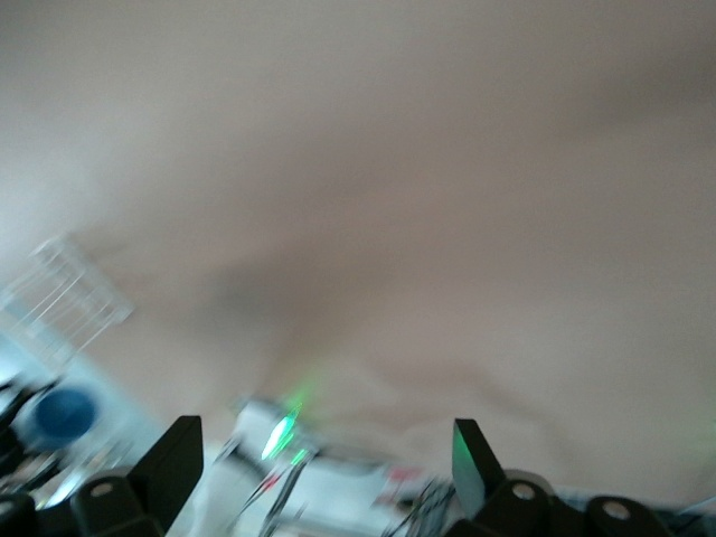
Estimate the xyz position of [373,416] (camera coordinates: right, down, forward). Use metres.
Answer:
(0.026, 0.312, 0.920)

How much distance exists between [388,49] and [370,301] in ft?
1.219

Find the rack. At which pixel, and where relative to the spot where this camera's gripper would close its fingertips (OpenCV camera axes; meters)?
(66, 298), offset (-0.745, 0.012, 0.938)

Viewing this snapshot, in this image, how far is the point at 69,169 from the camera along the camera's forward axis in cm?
76.4

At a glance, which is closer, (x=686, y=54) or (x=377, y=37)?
(x=686, y=54)

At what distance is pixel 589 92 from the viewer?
0.389m

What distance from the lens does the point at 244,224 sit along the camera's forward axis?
0.682 metres

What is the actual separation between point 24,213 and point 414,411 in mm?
928

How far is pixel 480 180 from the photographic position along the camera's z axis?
48.4 centimetres

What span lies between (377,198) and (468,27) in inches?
8.71

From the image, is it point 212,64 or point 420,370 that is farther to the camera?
point 420,370

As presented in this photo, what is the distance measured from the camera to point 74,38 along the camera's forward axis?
57.2 centimetres

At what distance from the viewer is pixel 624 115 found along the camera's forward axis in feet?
1.279

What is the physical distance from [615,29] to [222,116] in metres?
0.444

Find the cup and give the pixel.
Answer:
[62, 411]

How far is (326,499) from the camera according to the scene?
3.634 feet

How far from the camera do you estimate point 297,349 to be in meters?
0.865

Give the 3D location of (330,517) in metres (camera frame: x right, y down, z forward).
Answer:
(-0.076, 0.620, 1.079)

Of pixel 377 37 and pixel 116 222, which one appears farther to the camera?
pixel 116 222
